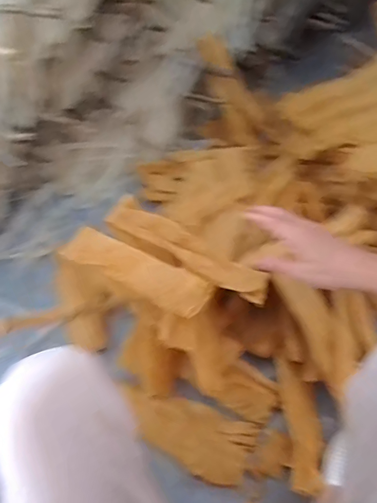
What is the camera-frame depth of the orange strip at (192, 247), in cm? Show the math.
Opposite edges: (112, 209), (265, 299)
True size parallel to the image plane ≈ 34.2 cm
Size in pixels = √((265 − 112)² + (299 − 209)²) = 178 px
Focal length ≈ 400 px
Distance from the camera = focal length × true size ÷ size in pixels = 400 × 34.2 ÷ 178 = 76.9 cm
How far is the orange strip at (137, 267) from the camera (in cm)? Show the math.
Opposite edges: (65, 244), (204, 305)
True size parallel to the image plane ≈ 26.9 cm
Size in pixels = √((204 − 65)² + (305 − 244)²) = 152 px
Distance from the camera = focal length × true size ÷ size in pixels = 400 × 26.9 ÷ 152 = 70.8 cm
